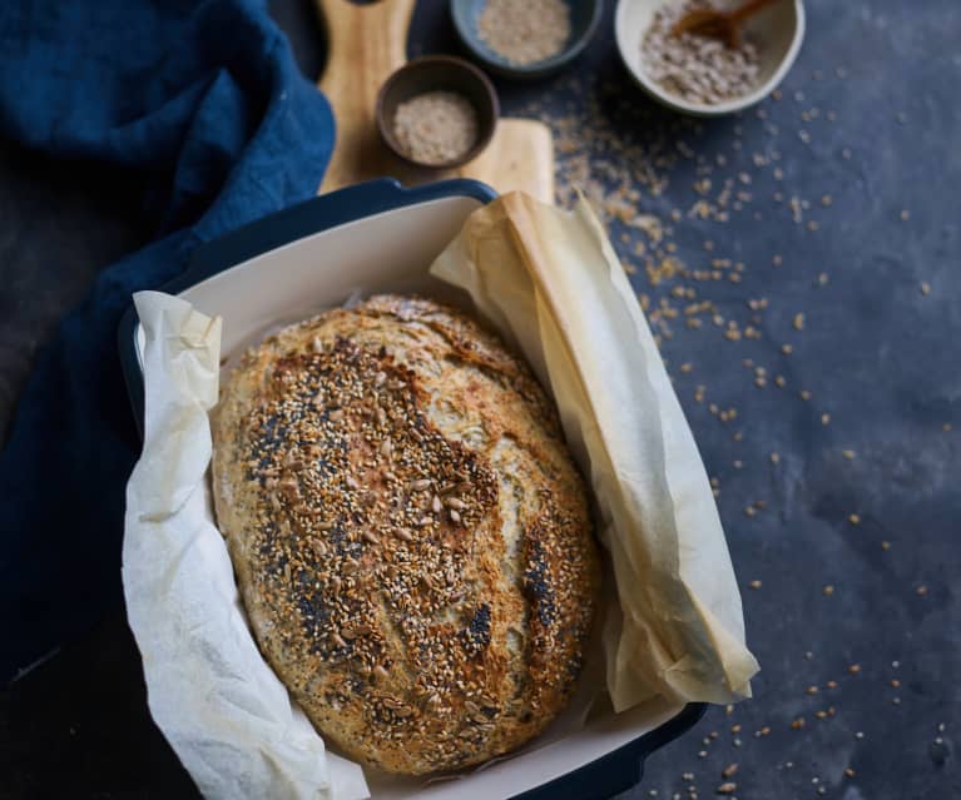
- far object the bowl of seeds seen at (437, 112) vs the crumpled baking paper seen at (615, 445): bowl of seeds
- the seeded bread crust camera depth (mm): 785
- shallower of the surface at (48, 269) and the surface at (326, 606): surface at (326, 606)
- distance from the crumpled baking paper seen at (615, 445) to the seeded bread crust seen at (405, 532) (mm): 117
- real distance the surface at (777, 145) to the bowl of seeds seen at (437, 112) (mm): 237
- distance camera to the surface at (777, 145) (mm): 1030
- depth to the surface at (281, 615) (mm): 787
